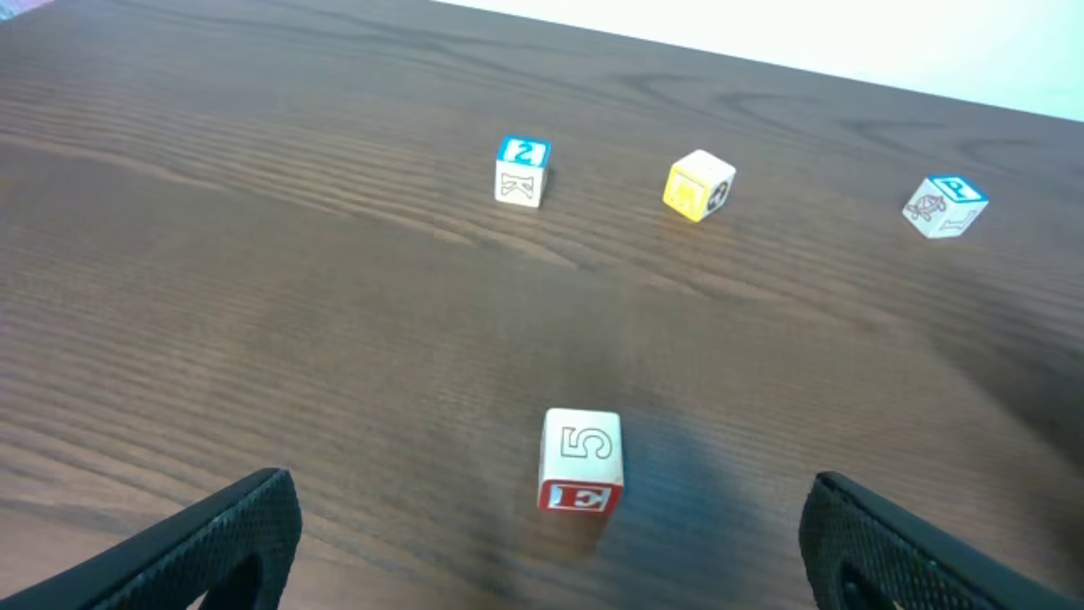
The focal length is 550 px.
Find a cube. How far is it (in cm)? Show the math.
Pixel: (581, 471)
Edge pixels: (579, 512), (584, 410)
Apparent size = sqrt((584 - 579)^2 + (512 - 410)^2) = 102 px
True size: about 3.9 cm
Depth = focal length * true size / apparent size = 550 * 3.9 / 102 = 21.0 cm
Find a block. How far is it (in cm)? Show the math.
Pixel: (702, 175)
Edge pixels: (682, 213), (713, 157)
Apparent size = sqrt((713 - 682)^2 + (213 - 157)^2) = 64 px
True size: about 4.0 cm
Depth = focal length * true size / apparent size = 550 * 4.0 / 64 = 34.4 cm
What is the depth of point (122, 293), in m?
0.28
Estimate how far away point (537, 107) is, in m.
0.44
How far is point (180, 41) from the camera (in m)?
0.46
